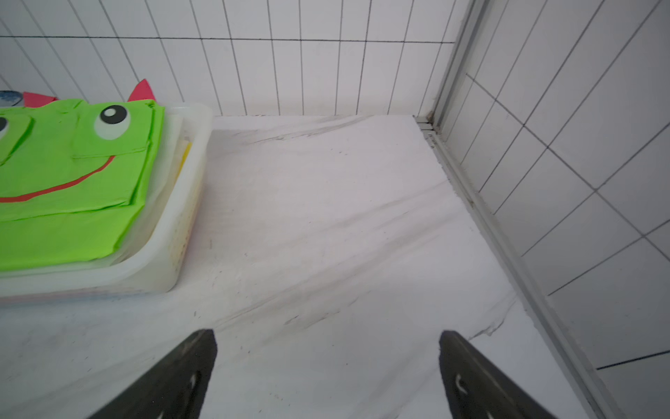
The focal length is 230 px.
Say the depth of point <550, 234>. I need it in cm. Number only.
31.8

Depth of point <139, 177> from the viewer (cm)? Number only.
25.6

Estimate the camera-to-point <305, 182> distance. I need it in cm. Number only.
39.5

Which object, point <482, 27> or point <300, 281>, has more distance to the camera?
point <482, 27>

